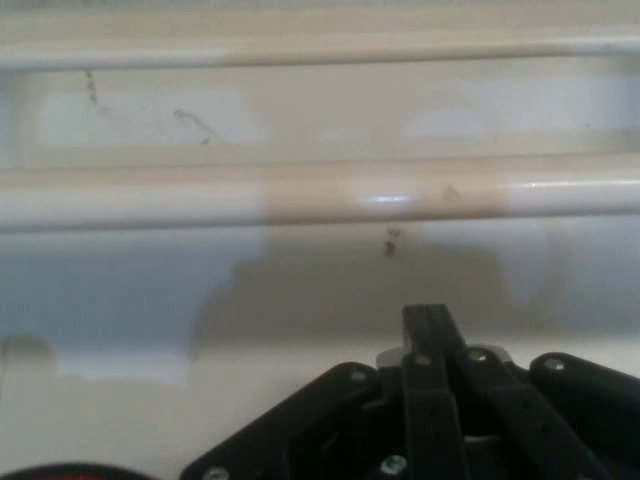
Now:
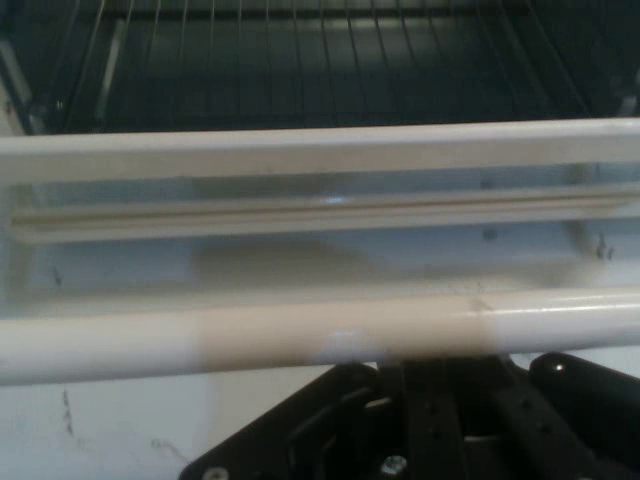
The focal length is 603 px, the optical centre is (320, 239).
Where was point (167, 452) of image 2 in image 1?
[186, 129]
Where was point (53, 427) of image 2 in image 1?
[74, 104]
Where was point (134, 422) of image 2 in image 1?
[153, 102]
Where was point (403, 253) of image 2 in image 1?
out of view
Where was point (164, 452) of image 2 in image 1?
[183, 129]
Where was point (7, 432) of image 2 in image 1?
[29, 108]
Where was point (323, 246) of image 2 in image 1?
out of view
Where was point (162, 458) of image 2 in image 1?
[181, 134]
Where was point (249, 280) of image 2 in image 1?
out of view
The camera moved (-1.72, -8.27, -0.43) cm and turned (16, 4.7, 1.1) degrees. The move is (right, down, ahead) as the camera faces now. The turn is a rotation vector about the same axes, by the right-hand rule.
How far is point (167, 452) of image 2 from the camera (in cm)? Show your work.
Same point in image 1: (186, 129)
Lens distortion: small
Without the rotation = (186, 129) rotated by (-16, -4.7, -1.1) degrees = (134, 301)
Shift in y = 301 - 452 = -151 px
Pixels from centre = 301 - 239 = 62 px
Depth = (focal length × move down - pixels from centre × move ahead) / shift = (603 × (-8.27) - 62 × (-0.43)) / (-151) = (-4986.81 - (-26.66)) / (-151) = -4960.15 / (-151) = 32.8 cm
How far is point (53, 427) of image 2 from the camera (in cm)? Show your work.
Same point in image 1: (74, 104)
Lens distortion: small
Without the rotation = (74, 104) rotated by (-16, -4.7, -1.1) degrees = (19, 278)
Shift in y = 278 - 427 = -149 px
Pixels from centre = 278 - 239 = 39 px
Depth = (focal length × move down - pixels from centre × move ahead) / shift = (603 × (-8.27) - 39 × (-0.43)) / (-149) = (-4986.81 - (-16.77)) / (-149) = -4970.04 / (-149) = 33.4 cm
